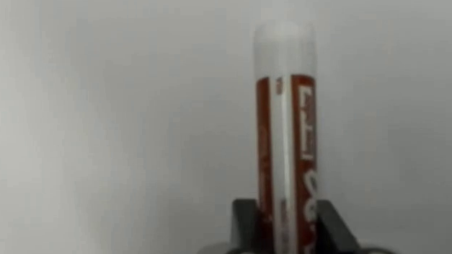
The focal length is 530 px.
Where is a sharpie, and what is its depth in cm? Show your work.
Location: (285, 117)
Endpoints: (257, 160), (317, 159)
Span in pixels = √((317 - 257)² + (160 - 159)²) = 60 px
Real span ≈ 1.7 cm
Depth = focal length × real span / span in pixels = 530 × 1.7 / 60 = 15.0 cm
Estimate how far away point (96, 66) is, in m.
0.188
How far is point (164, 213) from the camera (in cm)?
20.4
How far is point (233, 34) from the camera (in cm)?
17.3
